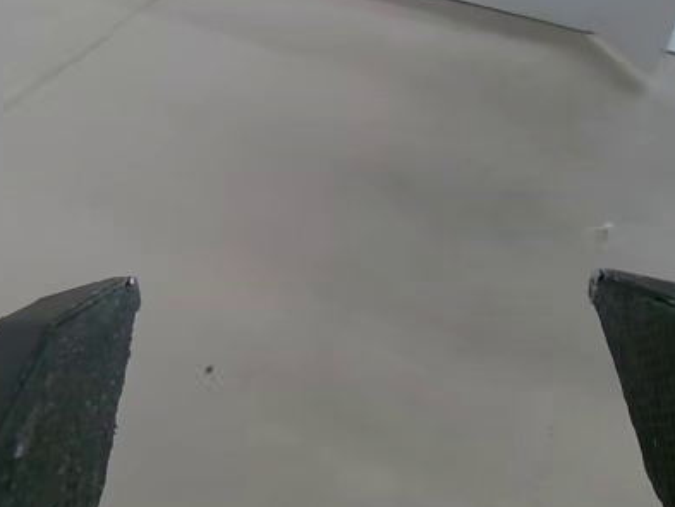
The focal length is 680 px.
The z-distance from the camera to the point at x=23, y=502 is 2.4 inches.
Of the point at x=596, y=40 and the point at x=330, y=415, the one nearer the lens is the point at x=330, y=415.
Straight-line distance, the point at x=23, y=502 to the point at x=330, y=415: 5.8 inches.
